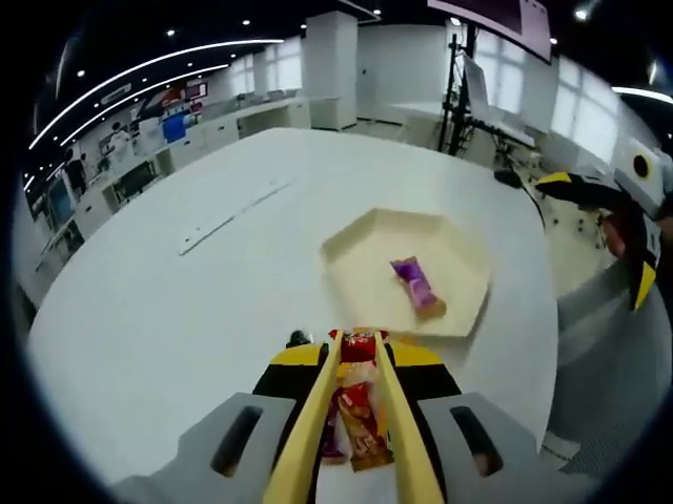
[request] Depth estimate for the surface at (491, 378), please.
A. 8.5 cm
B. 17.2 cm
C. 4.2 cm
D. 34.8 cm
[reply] B.
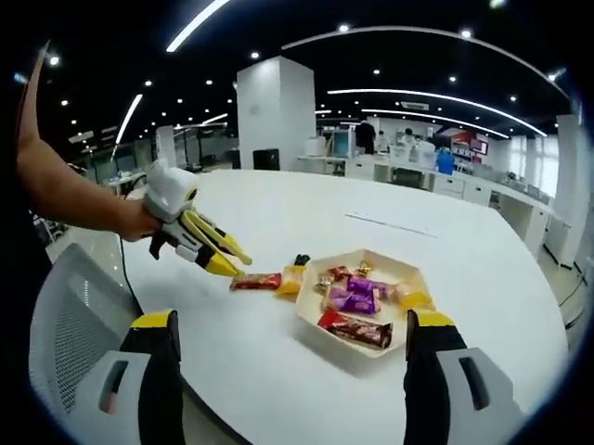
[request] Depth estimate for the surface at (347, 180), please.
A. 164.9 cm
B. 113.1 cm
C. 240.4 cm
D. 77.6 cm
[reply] B.
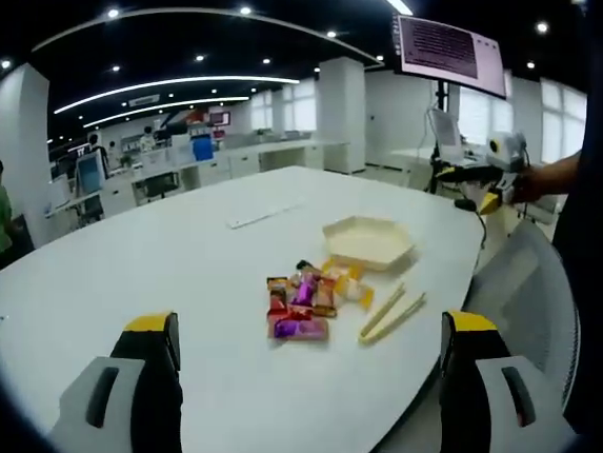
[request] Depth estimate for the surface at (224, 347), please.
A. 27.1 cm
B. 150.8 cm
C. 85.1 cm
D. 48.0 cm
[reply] A.
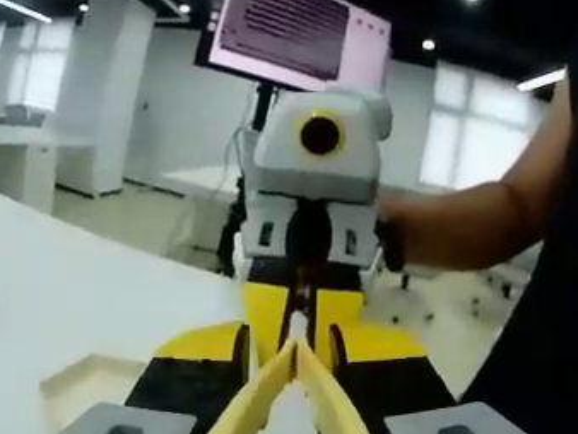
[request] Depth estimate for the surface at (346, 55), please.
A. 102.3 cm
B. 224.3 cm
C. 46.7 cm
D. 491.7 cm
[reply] A.
